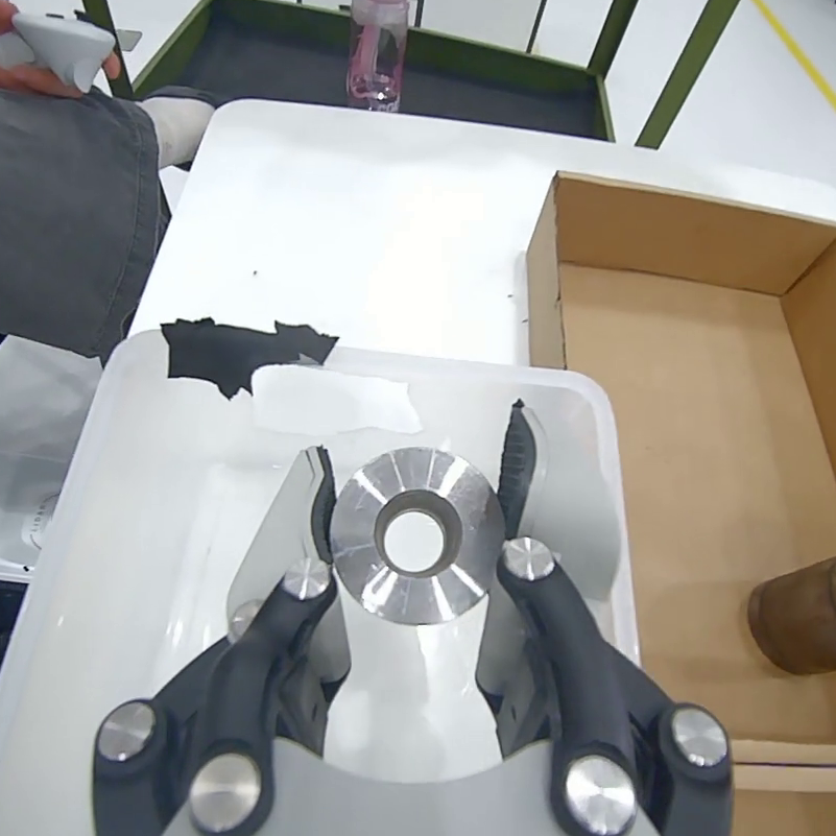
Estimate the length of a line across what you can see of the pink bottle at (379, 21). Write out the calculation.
Real span ~ 7.2 cm
Endpoints: (352, 20), (408, 23)
Apparent span = sqrt((408 - 352)**2 + (23 - 20)**2) = 56 px
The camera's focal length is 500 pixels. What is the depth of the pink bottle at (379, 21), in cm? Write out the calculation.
Depth = focal length * real span / apparent span = 500 * 7.2 / 56 = 64.3 cm
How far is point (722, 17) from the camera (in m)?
0.451
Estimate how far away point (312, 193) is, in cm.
37.7
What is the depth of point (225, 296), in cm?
32.7
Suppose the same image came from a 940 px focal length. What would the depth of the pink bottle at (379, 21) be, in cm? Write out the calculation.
Depth = focal length * real span / apparent span = 940 * 7.2 / 56 = 120.9 cm
